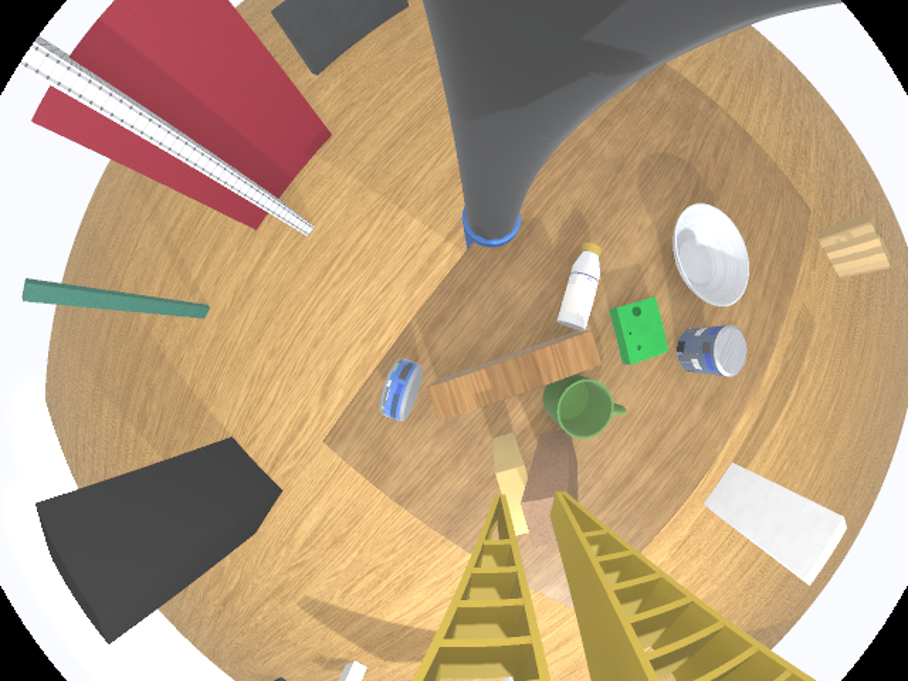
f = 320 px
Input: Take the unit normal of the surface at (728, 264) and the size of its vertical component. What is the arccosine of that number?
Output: 48 deg
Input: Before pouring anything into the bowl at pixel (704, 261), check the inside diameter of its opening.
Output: 168 mm
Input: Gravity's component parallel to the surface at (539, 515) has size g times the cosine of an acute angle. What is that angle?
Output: 75 deg
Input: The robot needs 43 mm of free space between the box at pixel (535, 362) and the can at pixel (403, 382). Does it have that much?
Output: no
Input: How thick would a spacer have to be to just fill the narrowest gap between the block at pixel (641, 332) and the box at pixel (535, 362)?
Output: 68 mm
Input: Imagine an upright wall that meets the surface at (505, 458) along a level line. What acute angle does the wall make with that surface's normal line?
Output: 90 deg
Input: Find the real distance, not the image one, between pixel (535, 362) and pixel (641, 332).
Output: 193 mm
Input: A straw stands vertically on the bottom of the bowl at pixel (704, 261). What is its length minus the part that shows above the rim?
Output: 57 mm
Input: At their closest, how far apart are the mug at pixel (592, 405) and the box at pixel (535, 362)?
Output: 9 mm
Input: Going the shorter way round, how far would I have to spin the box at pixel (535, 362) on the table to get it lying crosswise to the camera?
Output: 19 deg
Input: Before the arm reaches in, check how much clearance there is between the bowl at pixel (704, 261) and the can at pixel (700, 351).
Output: 33 mm
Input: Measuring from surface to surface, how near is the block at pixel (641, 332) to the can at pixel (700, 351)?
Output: 34 mm
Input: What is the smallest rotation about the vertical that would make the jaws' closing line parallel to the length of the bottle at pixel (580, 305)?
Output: 73 deg
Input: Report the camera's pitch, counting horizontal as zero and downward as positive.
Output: 85 deg
